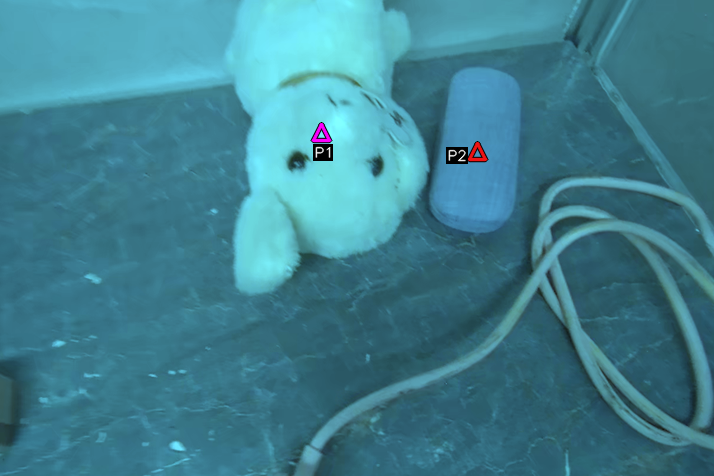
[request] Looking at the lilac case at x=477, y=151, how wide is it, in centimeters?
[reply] 6.3 centimeters
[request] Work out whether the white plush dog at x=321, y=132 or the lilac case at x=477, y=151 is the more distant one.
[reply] the lilac case
